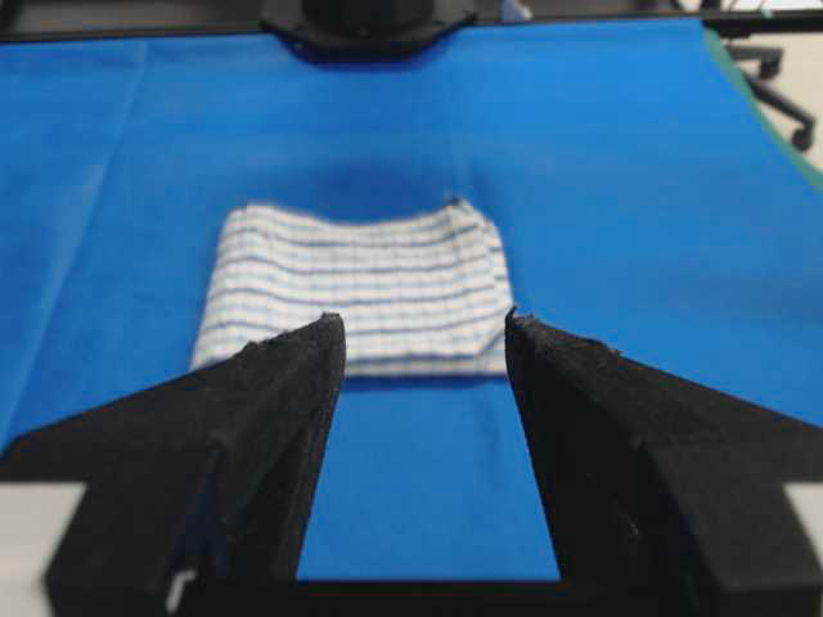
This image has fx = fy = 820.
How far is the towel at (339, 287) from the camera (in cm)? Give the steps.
Physical size ≈ 18.2 cm
Opposite edges: (210, 287), (509, 287)
Apparent size = 509 - 210 = 299 px
Depth = focal length * physical size / apparent size = 820 * 18.2 / 299 = 49.9 cm
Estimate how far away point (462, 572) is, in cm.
36.9
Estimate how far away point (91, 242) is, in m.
0.551
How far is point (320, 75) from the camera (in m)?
0.727
